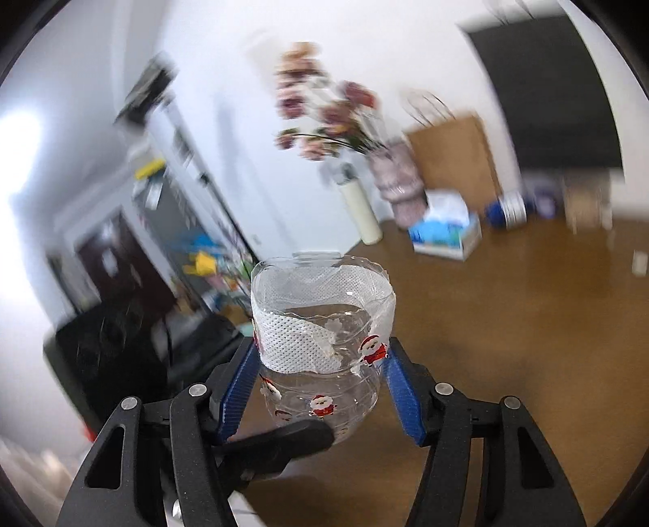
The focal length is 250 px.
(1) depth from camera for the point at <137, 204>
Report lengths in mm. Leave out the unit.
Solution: 2088
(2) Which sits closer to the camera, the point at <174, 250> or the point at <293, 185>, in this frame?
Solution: point at <293, 185>
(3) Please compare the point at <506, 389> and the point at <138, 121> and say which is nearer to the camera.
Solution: point at <506, 389>
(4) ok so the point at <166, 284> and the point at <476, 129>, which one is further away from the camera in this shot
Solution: point at <166, 284>
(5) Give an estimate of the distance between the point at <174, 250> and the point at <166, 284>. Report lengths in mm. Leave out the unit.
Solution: 1316
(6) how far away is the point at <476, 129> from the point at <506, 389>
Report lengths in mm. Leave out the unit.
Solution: 534
